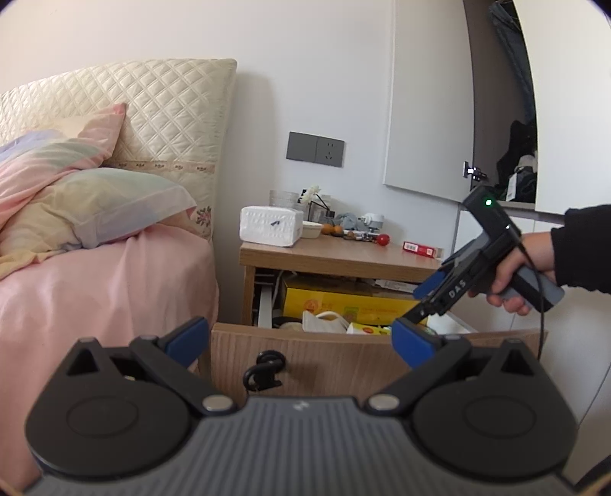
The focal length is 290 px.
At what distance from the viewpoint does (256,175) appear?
32.78 inches

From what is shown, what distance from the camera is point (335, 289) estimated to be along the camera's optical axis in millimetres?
475

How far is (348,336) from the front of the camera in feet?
0.74

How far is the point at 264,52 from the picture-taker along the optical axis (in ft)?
2.46

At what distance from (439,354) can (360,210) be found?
0.84m

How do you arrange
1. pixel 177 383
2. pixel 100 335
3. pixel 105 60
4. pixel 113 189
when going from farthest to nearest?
pixel 105 60, pixel 113 189, pixel 100 335, pixel 177 383

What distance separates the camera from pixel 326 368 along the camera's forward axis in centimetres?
22.0

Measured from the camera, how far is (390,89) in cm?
80.6

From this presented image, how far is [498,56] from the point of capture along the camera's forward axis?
753 mm

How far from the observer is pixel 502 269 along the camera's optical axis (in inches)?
9.60

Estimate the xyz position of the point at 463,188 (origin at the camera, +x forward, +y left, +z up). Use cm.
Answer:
(86.7, -56.4, 23.2)

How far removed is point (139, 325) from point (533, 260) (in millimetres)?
417

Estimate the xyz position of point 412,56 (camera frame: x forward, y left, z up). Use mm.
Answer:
(765, -386, 701)

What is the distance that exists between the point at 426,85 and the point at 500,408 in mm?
1045

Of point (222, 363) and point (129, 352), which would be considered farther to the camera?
point (222, 363)

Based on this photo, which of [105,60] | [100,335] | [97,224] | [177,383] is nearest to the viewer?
[177,383]

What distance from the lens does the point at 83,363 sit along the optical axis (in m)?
0.07

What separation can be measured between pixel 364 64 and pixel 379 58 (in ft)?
0.21

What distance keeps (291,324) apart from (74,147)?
0.58 meters

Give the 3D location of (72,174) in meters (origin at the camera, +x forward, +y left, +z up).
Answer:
(0.339, 0.386, 0.132)

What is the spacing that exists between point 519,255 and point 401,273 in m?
0.22

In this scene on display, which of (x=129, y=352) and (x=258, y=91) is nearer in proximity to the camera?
(x=129, y=352)

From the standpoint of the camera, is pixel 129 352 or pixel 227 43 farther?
pixel 227 43
